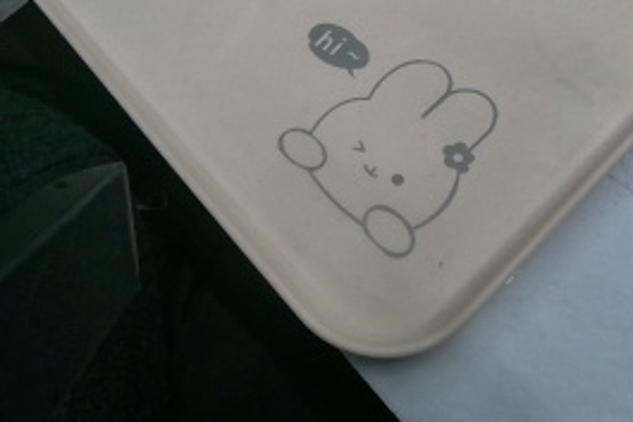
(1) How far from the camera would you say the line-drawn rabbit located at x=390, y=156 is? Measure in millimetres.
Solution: 196 mm
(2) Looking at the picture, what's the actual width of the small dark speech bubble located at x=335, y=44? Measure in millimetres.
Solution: 17 mm
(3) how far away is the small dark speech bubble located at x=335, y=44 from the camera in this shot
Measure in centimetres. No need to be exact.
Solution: 22 cm
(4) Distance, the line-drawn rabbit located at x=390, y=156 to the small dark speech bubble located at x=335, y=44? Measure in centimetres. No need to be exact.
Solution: 6 cm
